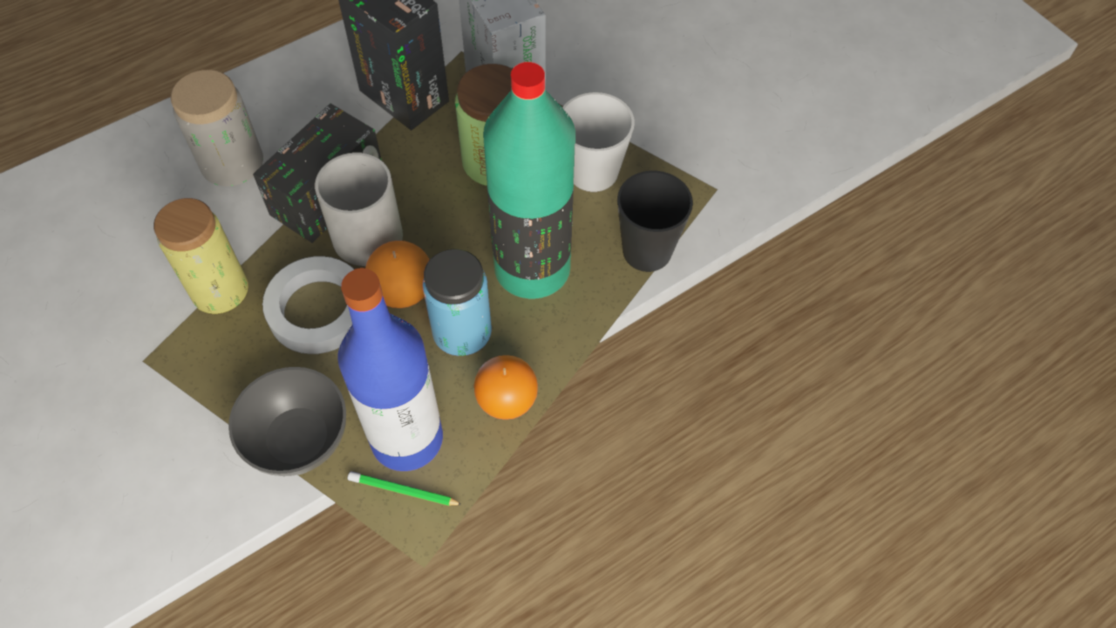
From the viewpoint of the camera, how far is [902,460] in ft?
6.73

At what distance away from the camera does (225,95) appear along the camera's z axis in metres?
1.12

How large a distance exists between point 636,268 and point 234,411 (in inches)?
18.24

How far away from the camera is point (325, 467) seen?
40.63 inches

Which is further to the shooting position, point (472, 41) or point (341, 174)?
point (472, 41)

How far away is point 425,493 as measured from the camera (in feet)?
3.32

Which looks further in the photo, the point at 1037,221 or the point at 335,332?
the point at 1037,221

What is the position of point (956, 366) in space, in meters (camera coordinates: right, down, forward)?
(0.856, 0.113, 2.161)

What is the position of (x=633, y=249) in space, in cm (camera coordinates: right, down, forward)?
(8.4, -7.2, 111.6)

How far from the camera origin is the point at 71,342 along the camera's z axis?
110.3cm

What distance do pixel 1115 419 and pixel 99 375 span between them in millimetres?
1951

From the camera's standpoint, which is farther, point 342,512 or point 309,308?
point 342,512

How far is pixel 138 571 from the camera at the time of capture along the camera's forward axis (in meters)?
0.98

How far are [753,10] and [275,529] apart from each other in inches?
35.81

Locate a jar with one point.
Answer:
(216, 127)

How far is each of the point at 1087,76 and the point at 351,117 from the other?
217.5 cm

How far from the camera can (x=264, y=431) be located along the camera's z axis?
3.426ft

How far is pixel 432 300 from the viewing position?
101.2cm
